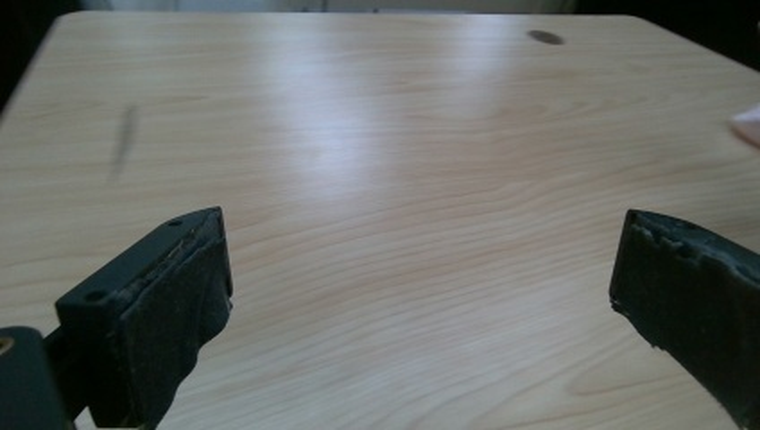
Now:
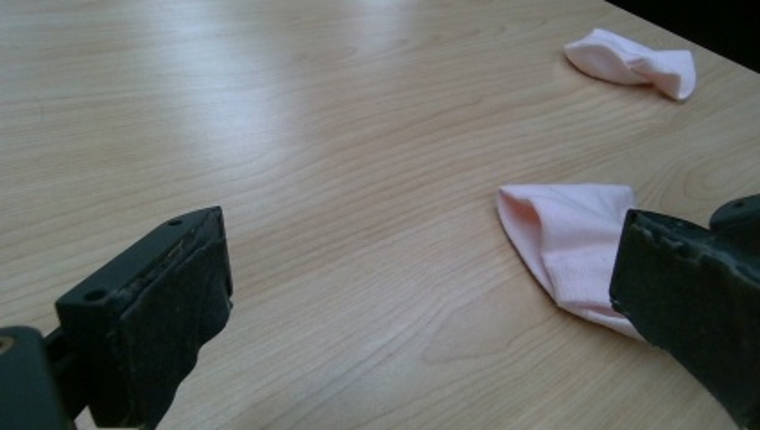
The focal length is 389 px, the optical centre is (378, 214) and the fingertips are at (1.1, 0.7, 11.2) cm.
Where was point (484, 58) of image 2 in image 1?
[655, 123]
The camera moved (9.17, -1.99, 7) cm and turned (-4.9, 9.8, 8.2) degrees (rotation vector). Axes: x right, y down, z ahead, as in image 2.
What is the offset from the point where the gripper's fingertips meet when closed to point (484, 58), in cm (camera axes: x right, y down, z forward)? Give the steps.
Match in image 1: (655, 123)
Lens distortion: small
With the camera's turn undone = (655, 123) rotated by (4.9, -9.8, -8.2) degrees = (554, 66)
Shift in x = 554 - 484 = 70 px
Pixels from centre = 554 - 378 = 176 px
Depth = (focal length · move right - pixels from centre · move ahead) / shift = (389 · 9.17 - 176 · 7) / 70 = (3567.13 - 1232) / 70 = 2335.13 / 70 = 33.4 cm
Right of the camera = (x - centre x) · depth / focal length = (484 - 378) · 33.4 / 389 = 9.1 cm
Down from the camera = (y - centre y) · depth / focal length = (58 - 214) · 33.4 / 389 = -13.4 cm
From the fingertips = (right, down, depth) - fingertips = (9.1, -13.4, 33.4) - (1.1, 0.7, 11.2) = (8.0, -14.1, 22.2) cm
Between the fingers? no
